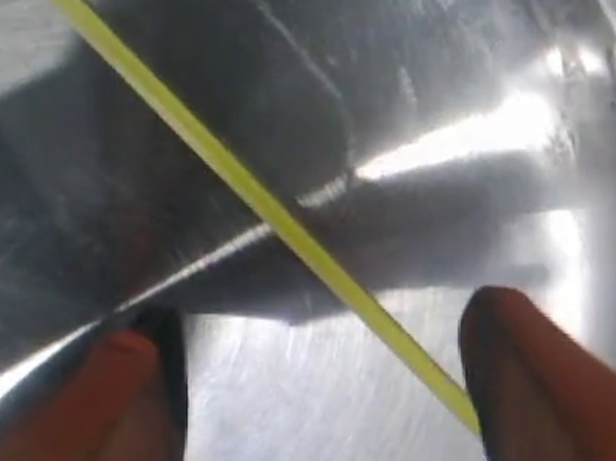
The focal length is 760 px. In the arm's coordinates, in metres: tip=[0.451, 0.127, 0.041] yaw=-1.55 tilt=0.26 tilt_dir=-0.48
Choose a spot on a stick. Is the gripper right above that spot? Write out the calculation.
Stick: pixel (219, 163)
Where the gripper would land: (294, 263)
Error right in the image ≈ -0.018 m
Error up in the image ≈ 0.023 m
Image right, in the arm's axes = (cos(yaw), sin(yaw)) = (cos(-1.55), sin(-1.55)) = (0.021, -1.000)
Image up, in the arm's axes = (-sin(yaw), cos(yaw)) = (1.000, 0.021)
Move = error right × image right + error up × image up = -0.018 × (0.021, -1.000) + 0.023 × (1.000, 0.021) = (0.023, 0.018) m
Target = tip + move = (0.451, 0.127) + (0.023, 0.018) = (0.474, 0.145) m
Length of the move = √(0.023² + 0.018²) = 0.029 m
Lined up (within 0.02 m)? 0.029 ≥ 0.02, so no
